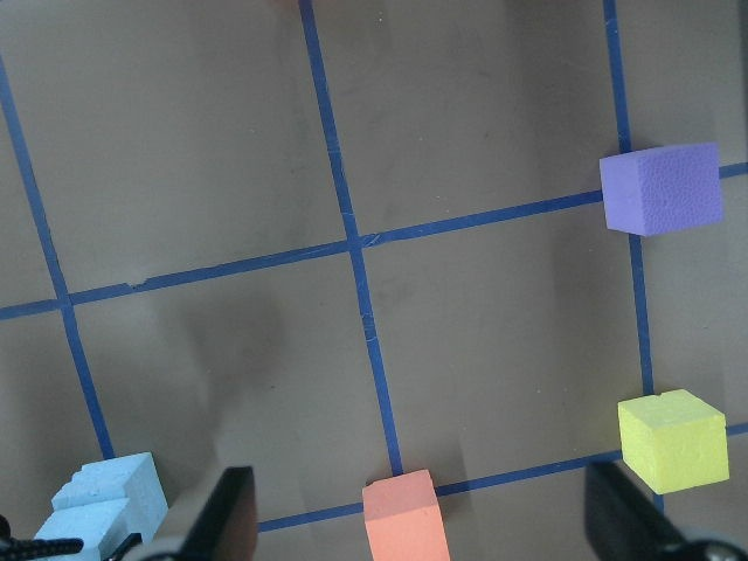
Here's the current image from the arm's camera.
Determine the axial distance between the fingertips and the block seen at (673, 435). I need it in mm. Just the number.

266

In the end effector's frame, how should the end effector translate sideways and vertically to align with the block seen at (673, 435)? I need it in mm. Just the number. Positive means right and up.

[+225, -96]

